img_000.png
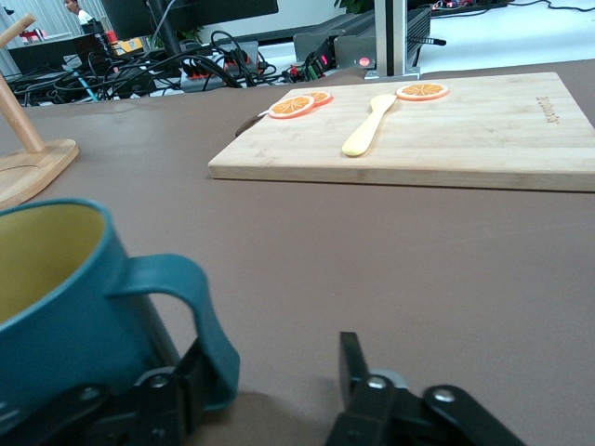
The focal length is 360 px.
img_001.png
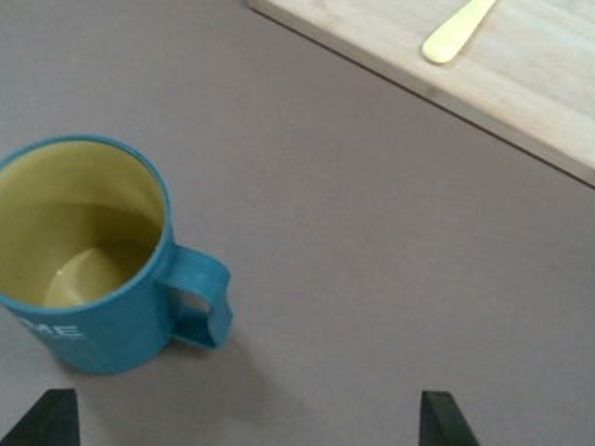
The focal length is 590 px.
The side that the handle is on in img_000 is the left.
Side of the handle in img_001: right.
